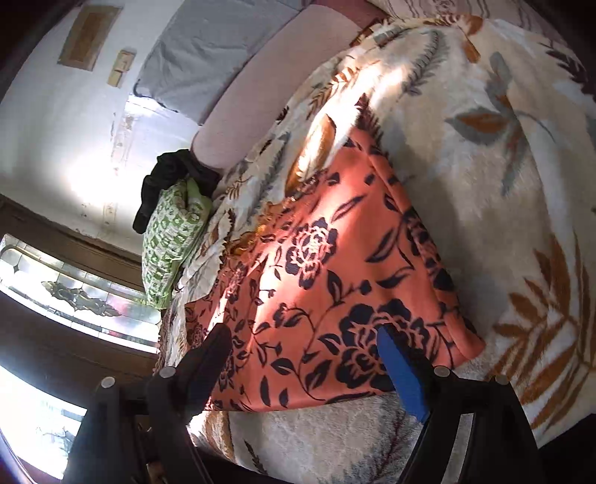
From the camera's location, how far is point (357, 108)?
0.926ft

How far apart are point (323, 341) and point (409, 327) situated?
0.247 ft

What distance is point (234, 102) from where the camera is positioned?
0.528 metres

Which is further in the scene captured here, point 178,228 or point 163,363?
point 163,363

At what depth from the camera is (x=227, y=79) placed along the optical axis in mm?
522

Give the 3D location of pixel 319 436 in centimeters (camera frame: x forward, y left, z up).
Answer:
(17.2, -1.6, -16.5)

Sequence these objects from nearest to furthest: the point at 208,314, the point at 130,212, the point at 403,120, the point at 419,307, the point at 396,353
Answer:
the point at 396,353 → the point at 419,307 → the point at 403,120 → the point at 208,314 → the point at 130,212

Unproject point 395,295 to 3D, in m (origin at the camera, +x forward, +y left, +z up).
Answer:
(0.149, -0.064, -0.023)

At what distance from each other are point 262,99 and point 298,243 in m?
0.498

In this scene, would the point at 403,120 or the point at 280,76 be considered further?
the point at 280,76

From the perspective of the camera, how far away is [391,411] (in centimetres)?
13.8

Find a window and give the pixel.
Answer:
[75, 298]

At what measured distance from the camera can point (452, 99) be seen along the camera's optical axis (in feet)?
0.545

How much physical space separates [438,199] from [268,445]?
0.323m

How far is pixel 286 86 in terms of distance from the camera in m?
0.471

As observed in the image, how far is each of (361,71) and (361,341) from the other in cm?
44.5

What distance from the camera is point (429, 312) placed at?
0.125 meters

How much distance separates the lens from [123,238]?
1.172m
